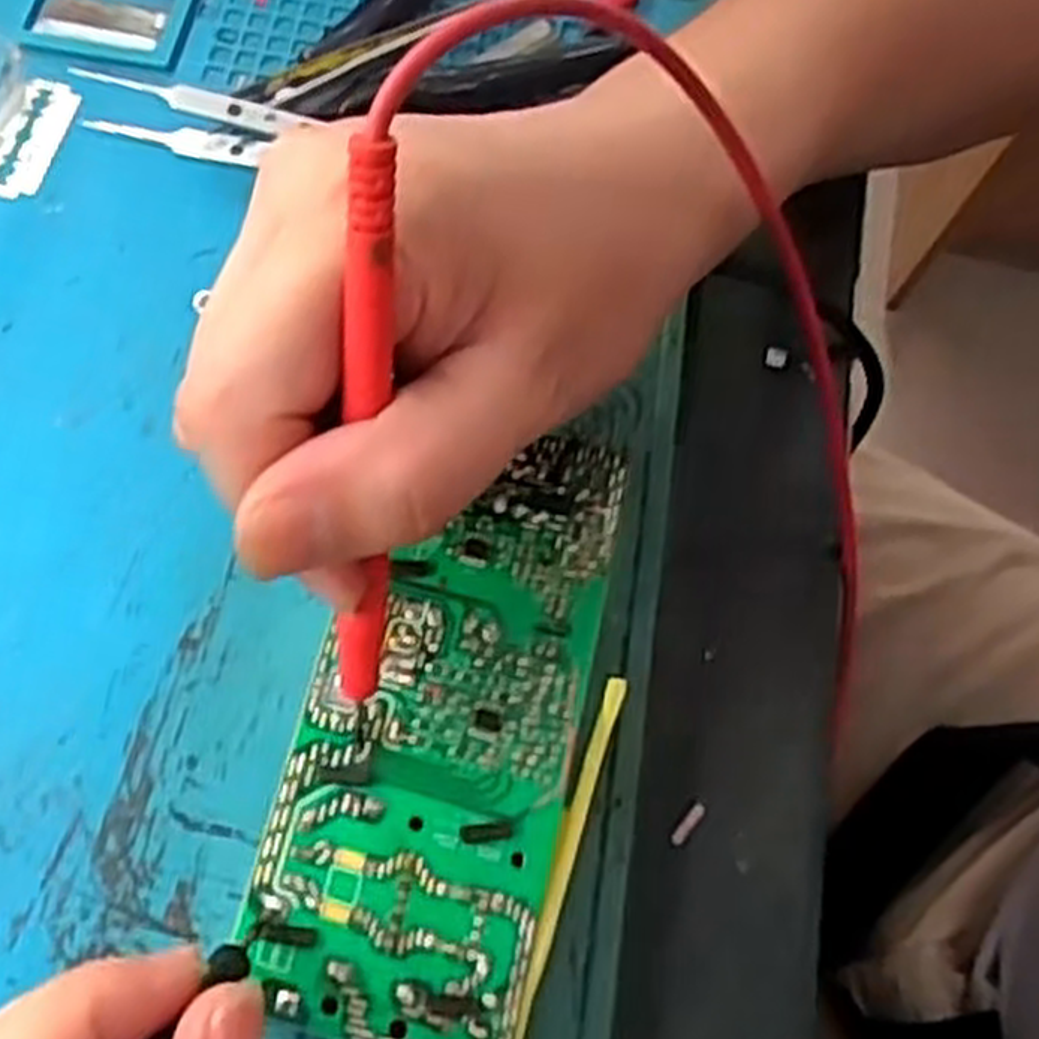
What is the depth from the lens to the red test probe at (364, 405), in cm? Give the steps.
Edges: (368, 129), (361, 705)
True span across the line of sight ≈ 10.1 cm
Span in the image = √((368 − 361)² + (705 − 129)²) = 576 px
Focal length ≈ 1190 px
Distance from the camera = focal length × true span ÷ span in the image = 1190 × 10.1 ÷ 576 = 20.9 cm
